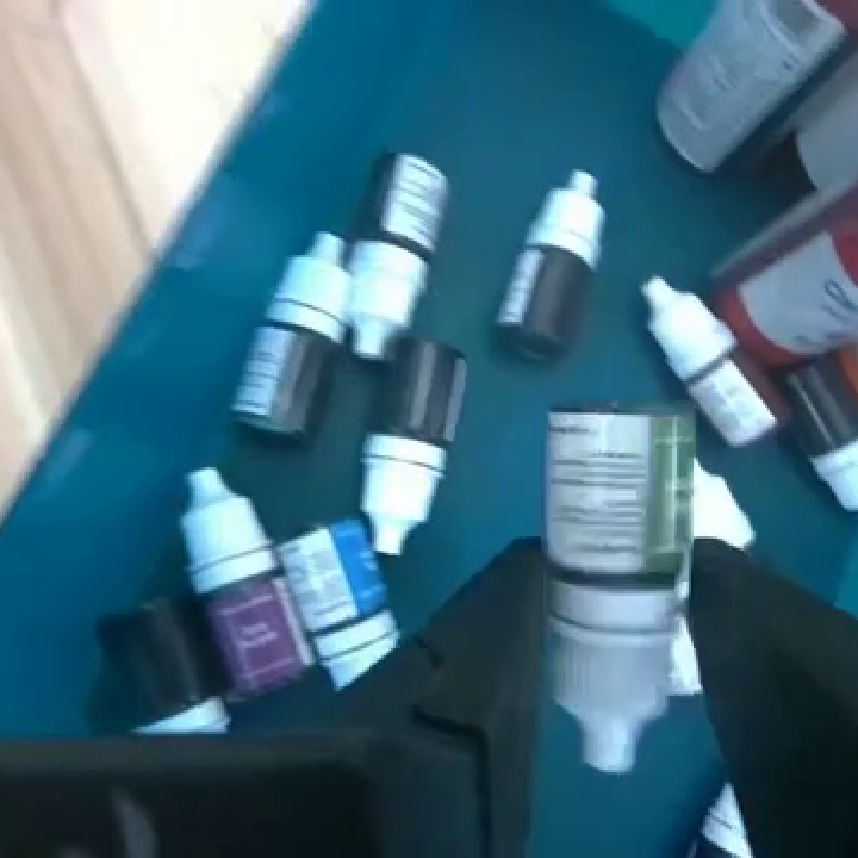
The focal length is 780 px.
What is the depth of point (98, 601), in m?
0.151
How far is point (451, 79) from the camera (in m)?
0.206
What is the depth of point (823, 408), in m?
0.201
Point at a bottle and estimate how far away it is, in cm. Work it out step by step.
Pixel: (558, 258)
Edges: (526, 356), (586, 175)
Span in pixels = √((586 − 526)² + (356 − 175)²) = 191 px
True span ≈ 4.9 cm
Depth = focal length × true span / span in pixels = 780 × 4.9 / 191 = 20.0 cm
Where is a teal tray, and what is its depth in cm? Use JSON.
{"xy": [506, 86], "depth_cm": 21.0}
